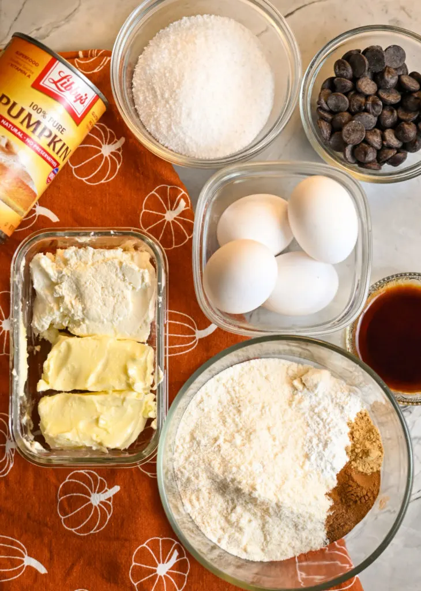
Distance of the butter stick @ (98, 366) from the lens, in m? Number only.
0.561
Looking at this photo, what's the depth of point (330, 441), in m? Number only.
0.537
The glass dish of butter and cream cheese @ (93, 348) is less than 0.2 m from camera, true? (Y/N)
N.
